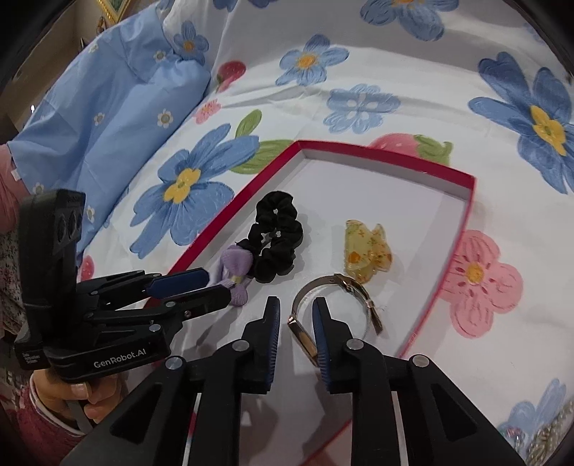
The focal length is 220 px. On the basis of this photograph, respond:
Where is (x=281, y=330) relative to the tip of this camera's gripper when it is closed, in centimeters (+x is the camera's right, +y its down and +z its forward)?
(-0.9, 2.7, 2.9)

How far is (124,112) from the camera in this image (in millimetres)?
407

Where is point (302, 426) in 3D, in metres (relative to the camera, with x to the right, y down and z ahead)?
(0.007, 0.120, 0.111)

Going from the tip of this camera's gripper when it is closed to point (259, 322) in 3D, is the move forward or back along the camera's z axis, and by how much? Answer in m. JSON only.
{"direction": "back", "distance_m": 0.033}

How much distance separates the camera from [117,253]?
0.31 meters

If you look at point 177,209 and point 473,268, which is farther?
point 177,209

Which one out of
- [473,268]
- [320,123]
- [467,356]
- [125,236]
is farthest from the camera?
[125,236]

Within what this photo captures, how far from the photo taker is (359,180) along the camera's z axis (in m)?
0.21

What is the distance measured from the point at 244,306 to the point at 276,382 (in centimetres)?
7.2

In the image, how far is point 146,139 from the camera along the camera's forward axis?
0.42 m

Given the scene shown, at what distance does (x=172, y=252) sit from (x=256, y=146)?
0.624 ft

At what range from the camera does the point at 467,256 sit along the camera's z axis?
0.13 meters

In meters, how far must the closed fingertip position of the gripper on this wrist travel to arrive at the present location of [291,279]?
0.05

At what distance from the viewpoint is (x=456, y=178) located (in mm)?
144

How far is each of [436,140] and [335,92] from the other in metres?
0.17

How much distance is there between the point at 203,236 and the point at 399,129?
0.26 metres

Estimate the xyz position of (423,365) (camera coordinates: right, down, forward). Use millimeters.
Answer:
(48, 44, 62)

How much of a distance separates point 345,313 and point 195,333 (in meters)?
0.14

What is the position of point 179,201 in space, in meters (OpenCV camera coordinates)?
(-0.178, -0.071, 0.313)

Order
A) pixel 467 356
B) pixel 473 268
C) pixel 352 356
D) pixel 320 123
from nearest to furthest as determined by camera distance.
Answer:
1. pixel 352 356
2. pixel 467 356
3. pixel 473 268
4. pixel 320 123

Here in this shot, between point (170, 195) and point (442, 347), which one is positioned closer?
point (442, 347)

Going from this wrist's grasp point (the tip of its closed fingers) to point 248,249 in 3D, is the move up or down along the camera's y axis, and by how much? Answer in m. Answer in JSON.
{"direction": "up", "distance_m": 0.034}

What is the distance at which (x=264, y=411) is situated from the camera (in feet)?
0.41

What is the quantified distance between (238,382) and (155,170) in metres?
0.50

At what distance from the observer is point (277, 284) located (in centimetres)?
18.4

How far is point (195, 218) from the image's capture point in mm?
269

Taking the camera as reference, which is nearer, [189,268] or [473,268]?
[473,268]
